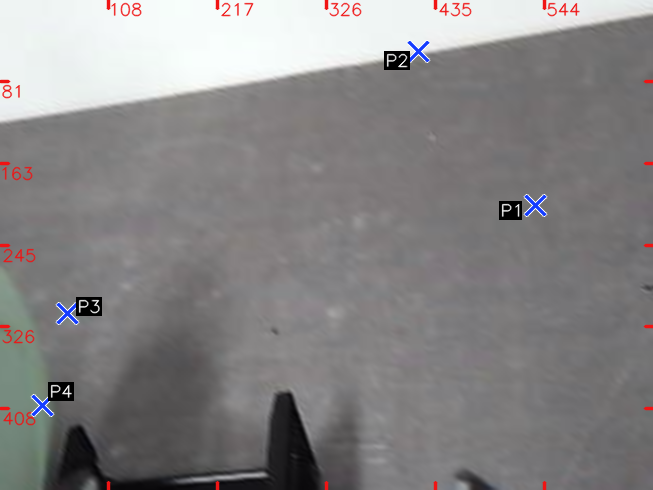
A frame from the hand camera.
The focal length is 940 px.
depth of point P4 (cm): 42
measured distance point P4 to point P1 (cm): 36
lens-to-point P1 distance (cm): 64
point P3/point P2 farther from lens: point P2
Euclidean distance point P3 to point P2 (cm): 37
